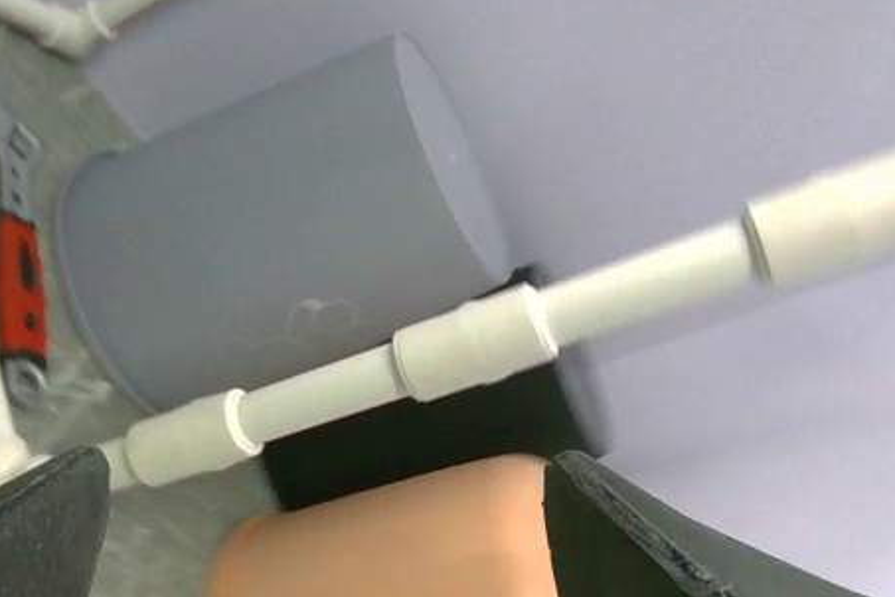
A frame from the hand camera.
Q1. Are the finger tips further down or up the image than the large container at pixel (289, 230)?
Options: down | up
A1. down

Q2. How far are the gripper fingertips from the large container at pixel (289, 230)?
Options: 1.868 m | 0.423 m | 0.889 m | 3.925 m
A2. 0.423 m

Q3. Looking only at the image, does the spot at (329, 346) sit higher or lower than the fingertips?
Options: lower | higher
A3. higher

